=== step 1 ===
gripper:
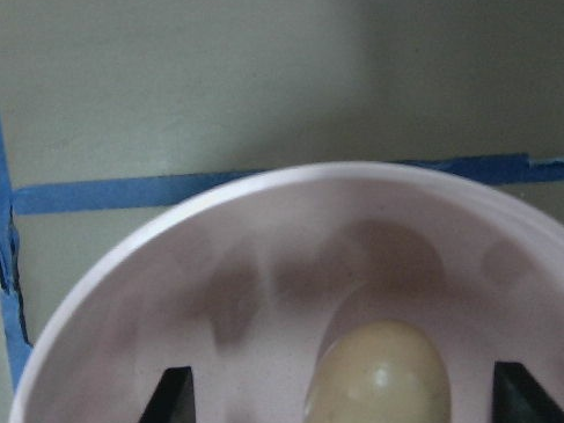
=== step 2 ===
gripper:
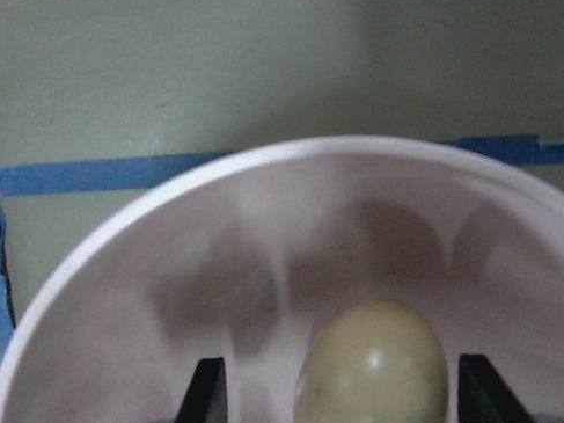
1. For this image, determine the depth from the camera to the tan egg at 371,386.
About 0.141 m
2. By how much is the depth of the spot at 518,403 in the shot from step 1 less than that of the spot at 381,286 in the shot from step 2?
0.047 m
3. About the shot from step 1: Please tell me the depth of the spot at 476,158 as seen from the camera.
About 0.171 m
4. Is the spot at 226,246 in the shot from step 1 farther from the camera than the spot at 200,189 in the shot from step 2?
Yes
